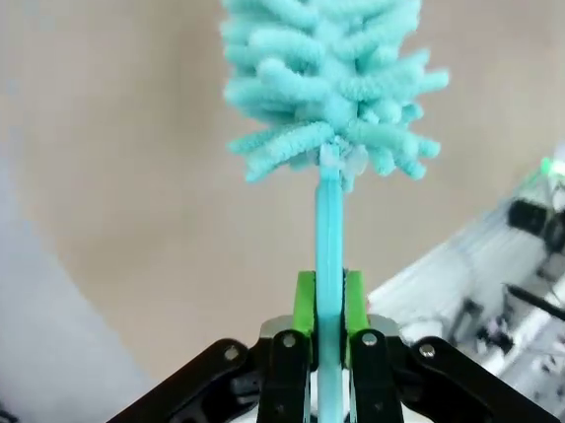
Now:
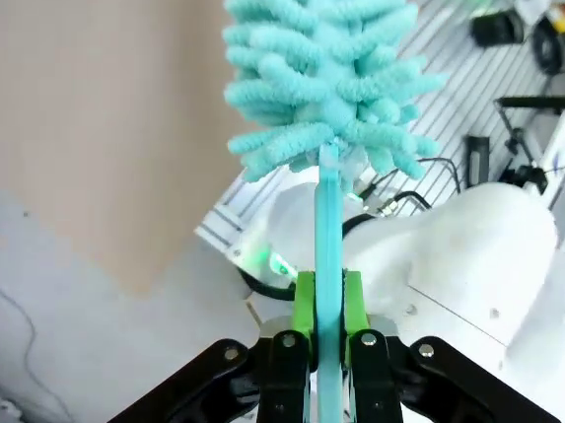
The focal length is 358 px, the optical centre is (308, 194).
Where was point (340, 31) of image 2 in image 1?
moved
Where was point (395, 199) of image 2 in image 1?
hidden
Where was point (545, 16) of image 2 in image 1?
out of view
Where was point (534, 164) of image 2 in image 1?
[509, 335]
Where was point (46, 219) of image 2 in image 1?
[116, 321]
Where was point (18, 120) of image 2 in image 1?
[116, 218]
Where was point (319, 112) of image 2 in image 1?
moved
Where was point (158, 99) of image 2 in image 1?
[275, 252]
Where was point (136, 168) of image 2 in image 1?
[229, 306]
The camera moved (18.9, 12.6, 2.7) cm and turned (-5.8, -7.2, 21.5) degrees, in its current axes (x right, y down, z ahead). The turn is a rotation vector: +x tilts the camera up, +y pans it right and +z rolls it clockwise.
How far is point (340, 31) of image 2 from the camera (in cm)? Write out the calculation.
In image 1: it moved, so can't triangulate
Depth by eye: about 9.9 cm
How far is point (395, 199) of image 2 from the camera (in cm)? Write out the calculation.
In image 1: hidden, so can't triangulate
Depth by eye: about 63.7 cm
